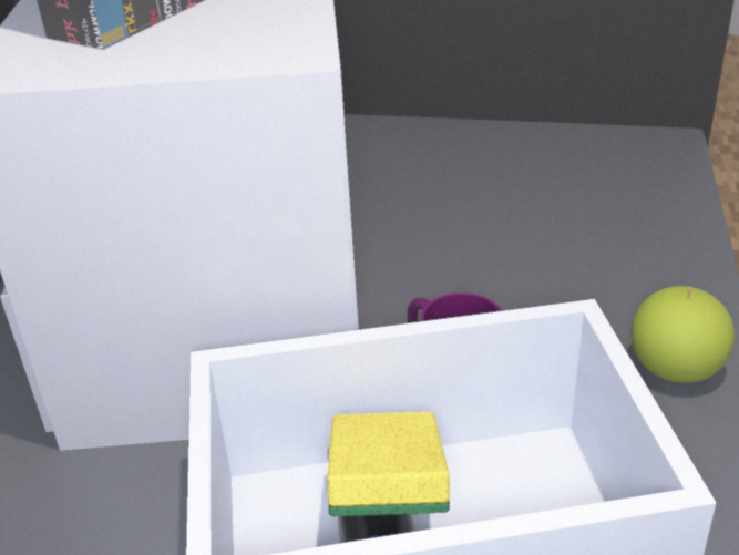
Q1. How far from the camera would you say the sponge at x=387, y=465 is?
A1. 56.9cm or so.

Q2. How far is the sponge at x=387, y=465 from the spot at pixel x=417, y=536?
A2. roughly 6.4cm

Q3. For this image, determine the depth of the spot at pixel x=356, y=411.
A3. The spot at pixel x=356, y=411 sits about 69.6cm away.

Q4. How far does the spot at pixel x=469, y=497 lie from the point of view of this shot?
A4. It's about 68.6cm away.

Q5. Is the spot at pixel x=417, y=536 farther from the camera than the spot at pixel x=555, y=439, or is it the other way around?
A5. Probably the spot at pixel x=555, y=439.

